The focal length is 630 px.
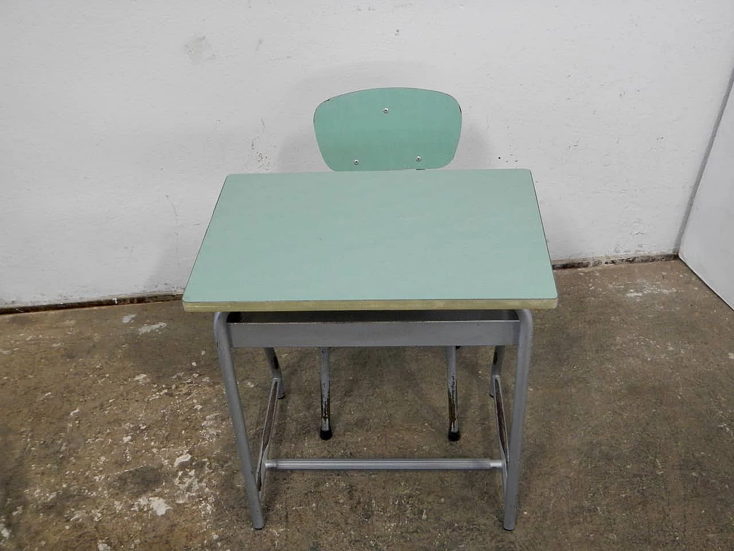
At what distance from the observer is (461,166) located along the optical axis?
2.36 meters

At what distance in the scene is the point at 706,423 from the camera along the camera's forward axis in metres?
1.95

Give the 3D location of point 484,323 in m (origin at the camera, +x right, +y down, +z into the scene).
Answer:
(0.25, 0.10, 1.31)

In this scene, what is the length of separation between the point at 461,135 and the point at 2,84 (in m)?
1.57

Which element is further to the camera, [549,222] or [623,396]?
[549,222]

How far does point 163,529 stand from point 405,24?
1.69 metres

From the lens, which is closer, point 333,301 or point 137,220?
point 333,301

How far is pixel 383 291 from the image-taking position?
1.24 meters

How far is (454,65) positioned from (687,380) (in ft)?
4.31

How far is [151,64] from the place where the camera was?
2.08 meters

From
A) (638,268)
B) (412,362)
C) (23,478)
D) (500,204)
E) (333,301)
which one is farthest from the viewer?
(638,268)

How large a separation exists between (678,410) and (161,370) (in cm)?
174

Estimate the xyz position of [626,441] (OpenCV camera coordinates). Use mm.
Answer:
(785, 500, 1903)

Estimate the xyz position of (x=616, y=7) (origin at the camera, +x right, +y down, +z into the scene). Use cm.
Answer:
(82, -88, 207)

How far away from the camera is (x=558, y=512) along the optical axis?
5.63 feet

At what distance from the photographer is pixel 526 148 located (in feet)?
7.68

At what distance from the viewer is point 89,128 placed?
2.19 meters

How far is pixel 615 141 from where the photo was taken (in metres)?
2.37

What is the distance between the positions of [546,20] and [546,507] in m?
1.52

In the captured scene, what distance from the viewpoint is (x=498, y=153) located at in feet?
7.67

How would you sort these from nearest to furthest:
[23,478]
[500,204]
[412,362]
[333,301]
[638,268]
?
[333,301]
[500,204]
[23,478]
[412,362]
[638,268]

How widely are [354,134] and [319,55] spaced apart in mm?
437

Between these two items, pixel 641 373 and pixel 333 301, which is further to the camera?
pixel 641 373
